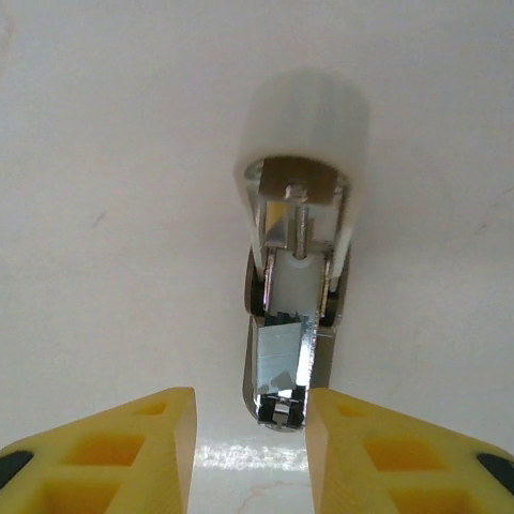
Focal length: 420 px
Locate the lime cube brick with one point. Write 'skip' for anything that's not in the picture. skip
